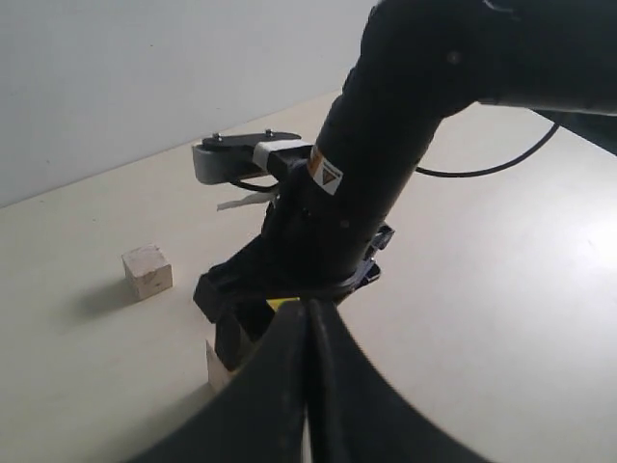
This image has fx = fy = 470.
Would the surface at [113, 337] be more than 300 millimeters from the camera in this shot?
Yes.

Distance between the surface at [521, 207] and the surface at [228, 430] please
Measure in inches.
Close to 28.6 inches.

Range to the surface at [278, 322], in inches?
It's 4.0 inches away.

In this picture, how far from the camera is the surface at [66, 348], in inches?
Depth: 18.8 inches.

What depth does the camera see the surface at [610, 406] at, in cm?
The camera is 49.5 centimeters from the surface at [610, 406].

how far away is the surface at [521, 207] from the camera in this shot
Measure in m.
The camera is 0.712 meters from the surface at [521, 207].

